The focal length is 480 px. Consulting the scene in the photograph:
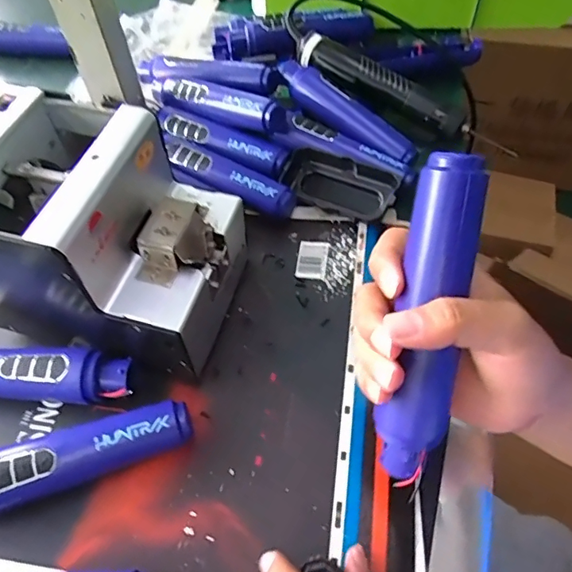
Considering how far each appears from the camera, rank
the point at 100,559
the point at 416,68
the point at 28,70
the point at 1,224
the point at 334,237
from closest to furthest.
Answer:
1. the point at 100,559
2. the point at 1,224
3. the point at 334,237
4. the point at 416,68
5. the point at 28,70

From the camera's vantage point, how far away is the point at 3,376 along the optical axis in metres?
0.34

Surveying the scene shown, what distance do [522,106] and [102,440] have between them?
1290 mm

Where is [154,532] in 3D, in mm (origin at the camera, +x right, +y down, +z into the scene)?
(-85, 159, 311)

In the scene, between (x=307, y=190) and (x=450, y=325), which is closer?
(x=450, y=325)

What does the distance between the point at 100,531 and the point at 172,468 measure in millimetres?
57

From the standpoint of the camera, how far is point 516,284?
3.083ft

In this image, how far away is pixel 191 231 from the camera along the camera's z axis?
0.34 metres

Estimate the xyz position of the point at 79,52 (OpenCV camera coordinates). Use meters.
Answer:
(-0.193, -0.218, 0.451)

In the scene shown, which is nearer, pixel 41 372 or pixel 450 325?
pixel 450 325

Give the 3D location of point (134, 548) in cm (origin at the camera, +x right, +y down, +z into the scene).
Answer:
(-9.6, 16.6, 30.6)

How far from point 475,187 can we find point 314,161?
27.0 cm

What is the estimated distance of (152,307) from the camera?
1.035 feet

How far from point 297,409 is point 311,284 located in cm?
11.2

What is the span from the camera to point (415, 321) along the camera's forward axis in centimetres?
22.6

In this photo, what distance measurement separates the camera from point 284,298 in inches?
16.16

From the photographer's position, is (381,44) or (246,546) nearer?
(246,546)

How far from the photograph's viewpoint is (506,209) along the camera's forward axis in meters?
1.27

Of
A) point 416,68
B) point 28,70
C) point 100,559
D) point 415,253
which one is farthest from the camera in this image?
point 28,70

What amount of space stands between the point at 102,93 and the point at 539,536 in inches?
22.63

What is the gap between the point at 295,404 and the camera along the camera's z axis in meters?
0.36

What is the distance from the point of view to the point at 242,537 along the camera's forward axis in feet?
1.01

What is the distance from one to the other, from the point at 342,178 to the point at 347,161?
1.7 centimetres
